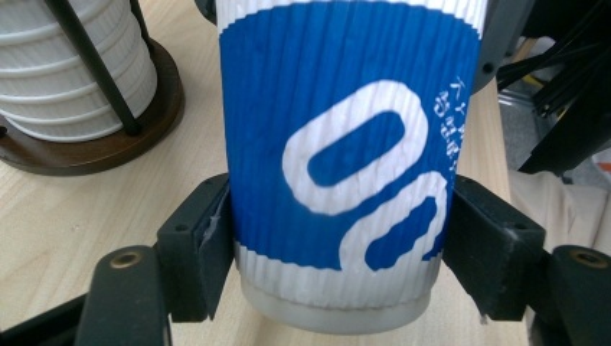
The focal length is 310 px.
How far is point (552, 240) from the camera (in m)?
0.25
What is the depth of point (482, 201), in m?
0.07
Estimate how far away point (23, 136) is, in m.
0.16
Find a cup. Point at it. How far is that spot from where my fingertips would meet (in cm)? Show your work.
Where the fingertips would meet: pixel (332, 193), depth ≈ 11.4 cm
Cup: pixel (346, 160), depth ≈ 5.8 cm
Forward = object depth − fingertip depth = 5.8 − 11.4 = -5.6 cm
Right of the fingertips ≈ -0.2 cm
Down from the fingertips ≈ -1.0 cm
Total distance = √(forward² + right² + down²) = √((-5.6)² + (-0.2)² + (-1.0)²) = 5.7 cm
